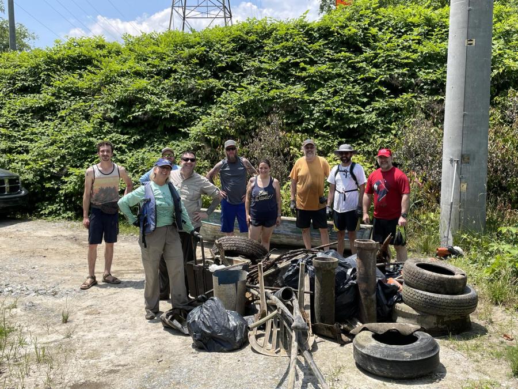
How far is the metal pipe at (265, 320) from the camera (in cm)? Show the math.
Edge pixels: (249, 329), (279, 311)
Actual size ≈ 35.3 cm
Size in the image = √((279 - 249)² + (329 - 311)²) = 35 px
Focal length ≈ 440 px
Distance = focal length × actual size / size in the image = 440 × 35.3 / 35 = 443.8 cm
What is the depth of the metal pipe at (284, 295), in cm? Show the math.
Edge pixels: (277, 298), (292, 289)
Actual size ≈ 19.2 cm
Size in the image = √((292 - 277)² + (298 - 289)²) = 17 px
Distance = focal length × actual size / size in the image = 440 × 19.2 / 17 = 496.9 cm
